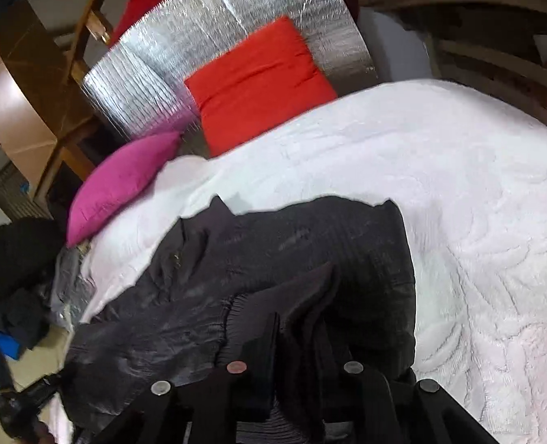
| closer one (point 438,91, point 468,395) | point 468,395 |
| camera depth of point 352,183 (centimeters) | 28.0 |
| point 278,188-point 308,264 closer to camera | point 308,264 |
